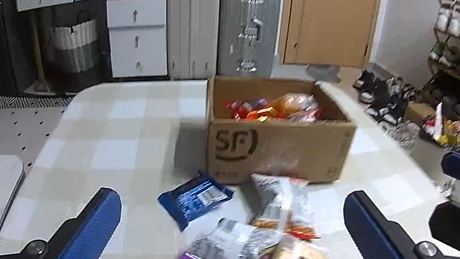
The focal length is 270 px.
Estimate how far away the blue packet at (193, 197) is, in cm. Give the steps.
Actual span ≈ 8.5 cm
Edges: (169, 214), (217, 182)
Apparent span = √((217 − 169)² + (214 − 182)²) = 58 px
Distance from the camera = focal length × actual span ÷ apparent span = 270 × 8.5 ÷ 58 = 39.6 cm
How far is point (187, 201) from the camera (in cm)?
37.1
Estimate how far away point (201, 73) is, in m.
1.758
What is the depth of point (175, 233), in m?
0.327
